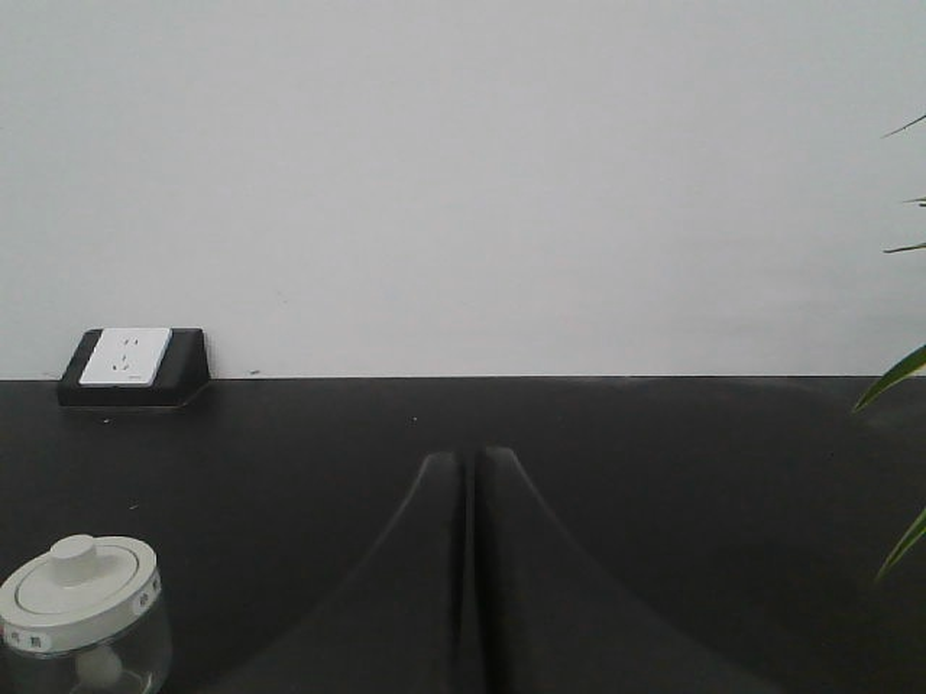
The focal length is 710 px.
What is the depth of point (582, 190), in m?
0.826
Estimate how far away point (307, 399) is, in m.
0.840
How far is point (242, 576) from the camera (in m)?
0.532
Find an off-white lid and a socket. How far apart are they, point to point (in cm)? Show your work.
Off-white lid: at (78, 593), depth ≈ 38.9 cm
Socket: at (126, 354), depth ≈ 86.0 cm
Difference in the image plane ≈ 22.2 cm
Depth difference = 86.0 - 38.9 = 47.1 cm
Straight-line distance = sqrt(difference in the image plane^2 + depth difference^2) = sqrt(22.2^2 + 47.1^2) = 52.1 cm
